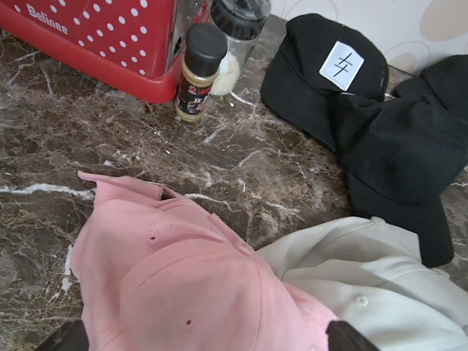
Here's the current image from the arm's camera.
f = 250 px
1. Which of the black cap at (206, 44) or the tag at (343, 64) would a ball rolled straight from the camera at constant speed hit first, if aimed at each in turn?
the black cap
2. Does a tool sliding straight from the black cap at (206, 44) to the tag at (343, 64) move toward the image's left edge?
no
3. Rotate this picture by 180°. Which side is the black cap at (206, 44) on relative to the tag at (343, 64), right or left?
right
4. Towing the black cap at (206, 44) and the tag at (343, 64) away from the lens together, is the tag at (343, 64) the trailing one?
no
